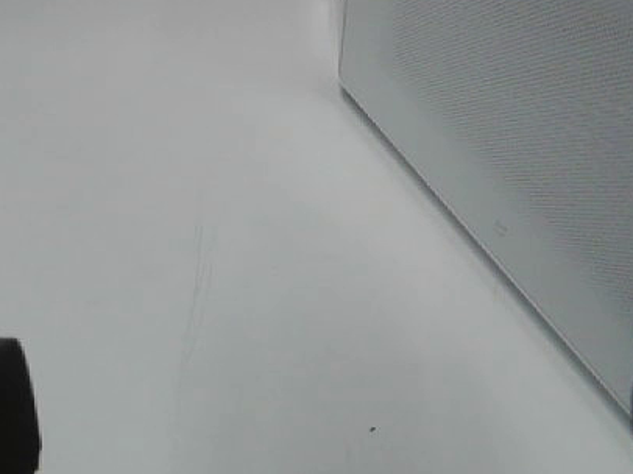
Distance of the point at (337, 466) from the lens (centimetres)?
Looks like 37 cm.
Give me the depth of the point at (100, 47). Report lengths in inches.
About 22 in from the camera.
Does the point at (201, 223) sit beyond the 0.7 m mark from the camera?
No
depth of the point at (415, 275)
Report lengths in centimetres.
Around 45 cm.
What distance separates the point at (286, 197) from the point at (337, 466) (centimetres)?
Around 17 cm, point to point.
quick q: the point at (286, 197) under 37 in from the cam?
Yes
